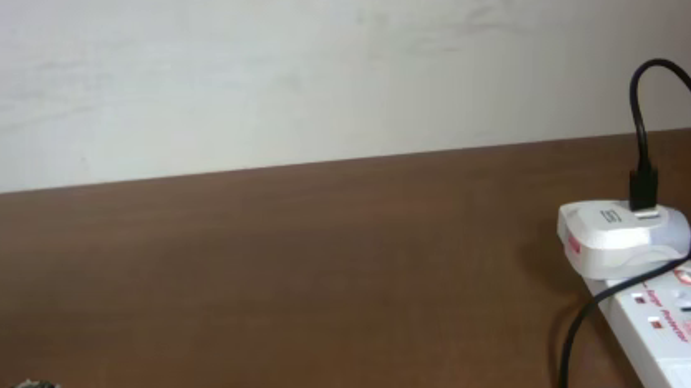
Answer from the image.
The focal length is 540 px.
Q1. Is the surface at (229, 363) in front of the surface at (663, 25), as seen from the camera?
A1. yes

Q2. Tell me how far into the scene the surface at (680, 2) sits, measured from the camera.
A2. 541 mm

Q3. How far is the surface at (676, 304) from me, looking through this camera?
A3. 316 mm

Q4. Depth estimate for the surface at (179, 85), please.
A4. 592 mm

Q5. Compute the depth of the surface at (478, 146) in camera coordinates.
A5. 618 mm

Q6. Compute the depth of the surface at (519, 116) in camera coordinates.
A6. 599 mm

Q7. How long would a straight line from the surface at (663, 25) to the surface at (179, 85) be?
A7. 504 mm

Q8. Between the surface at (680, 2) and the surface at (676, 304), how far is it?
A8. 363 mm

